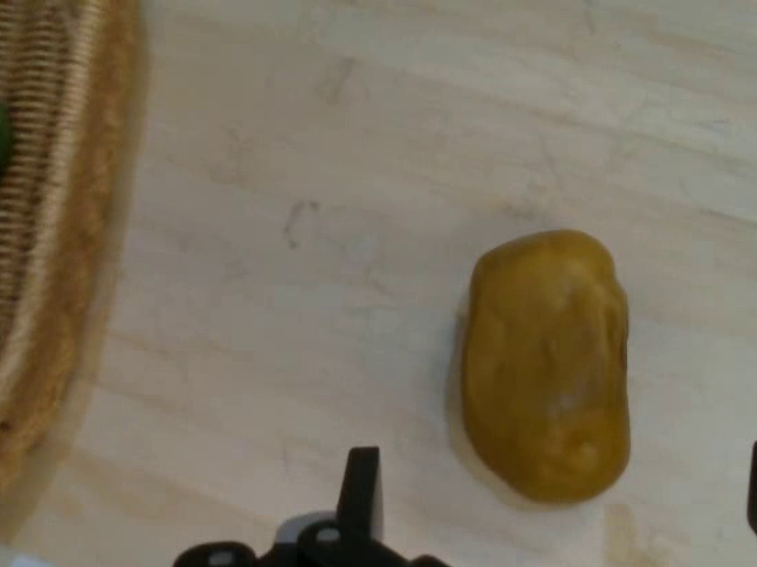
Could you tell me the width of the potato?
55 mm
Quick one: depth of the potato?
270 mm
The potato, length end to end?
93 mm
